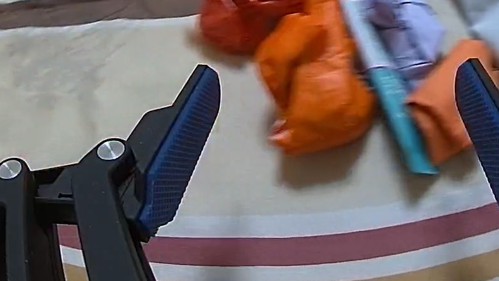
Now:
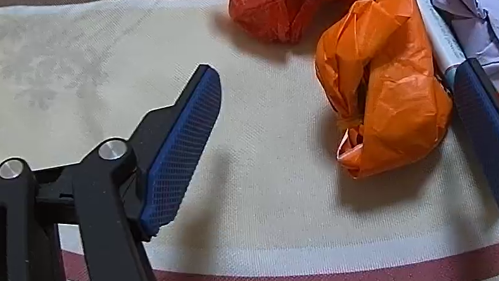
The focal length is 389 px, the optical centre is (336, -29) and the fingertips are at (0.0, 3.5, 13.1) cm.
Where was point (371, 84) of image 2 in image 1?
[295, 80]
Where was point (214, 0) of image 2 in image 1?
[188, 19]
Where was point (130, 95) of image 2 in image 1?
[121, 96]
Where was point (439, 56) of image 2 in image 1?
[363, 59]
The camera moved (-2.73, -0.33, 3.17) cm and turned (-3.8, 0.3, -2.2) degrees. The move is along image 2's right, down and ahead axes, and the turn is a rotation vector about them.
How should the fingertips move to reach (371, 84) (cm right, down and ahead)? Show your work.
Match in image 1: (295, 80)
Lens distortion: small
Corrected for the turn = (295, 80) rotated by (3.8, -0.3, 2.2) degrees = (290, 51)
Parallax in x = 290 - 371 = -81 px
Pixels from centre = 290 - 336 = -46 px
Depth = (focal length * move right - pixels from centre * move ahead) / parallax = (389 * (-2.73) - (-46) * 3.17) / (-81) = (-1061.97 - (-145.82)) / (-81) = -916.15 / (-81) = 11.3 cm
Right of the camera = (x - centre x) * depth / focal length = (371 - 336) * 11.3 / 389 = 1.0 cm
Down from the camera = (y - centre y) * depth / focal length = (84 - (-29)) * 11.3 / 389 = 3.3 cm
Offset = (right, down, depth) - fingertips = (1.0, 3.3, 11.3) - (0.0, 3.5, 13.1) = (1.0, -0.2, -1.8) cm
Between the fingers? yes
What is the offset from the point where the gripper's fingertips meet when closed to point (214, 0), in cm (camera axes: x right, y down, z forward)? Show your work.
Match in image 1: (188, 19)
Lens distortion: too large to triangulate
Estimated depth: about 17.3 cm
Right of the camera: about -5.6 cm
Down from the camera: about 1.4 cm
Offset = (right, down, depth) - fingertips = (-5.6, 1.4, 17.3) - (0.0, 3.5, 13.1) = (-5.6, -2.1, 4.2) cm
Between the fingers? no
